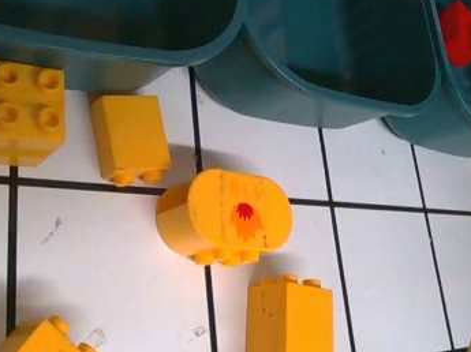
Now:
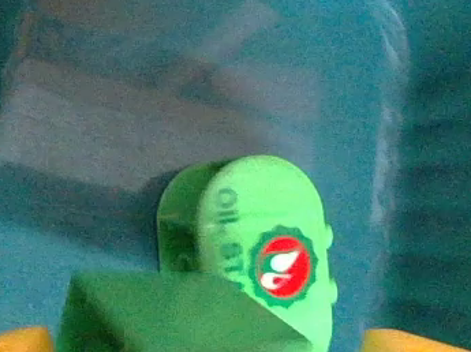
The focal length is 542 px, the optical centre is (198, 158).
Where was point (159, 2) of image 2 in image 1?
out of view
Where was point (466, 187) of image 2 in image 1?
out of view
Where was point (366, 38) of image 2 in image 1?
out of view
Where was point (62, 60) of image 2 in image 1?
out of view
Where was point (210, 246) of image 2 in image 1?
out of view
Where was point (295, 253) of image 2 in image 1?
out of view
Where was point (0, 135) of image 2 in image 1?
out of view
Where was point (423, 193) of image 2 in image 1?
out of view
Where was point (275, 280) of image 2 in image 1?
out of view
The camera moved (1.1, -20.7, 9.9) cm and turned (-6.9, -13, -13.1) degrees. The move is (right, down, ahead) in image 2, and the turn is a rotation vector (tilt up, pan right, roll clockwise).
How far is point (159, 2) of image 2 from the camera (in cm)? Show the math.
Same point in image 1: out of view, so can't triangulate
Estimated depth ~ 16.8 cm
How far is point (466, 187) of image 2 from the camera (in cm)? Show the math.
Same point in image 1: out of view, so can't triangulate
Estimated depth ~ 17.2 cm
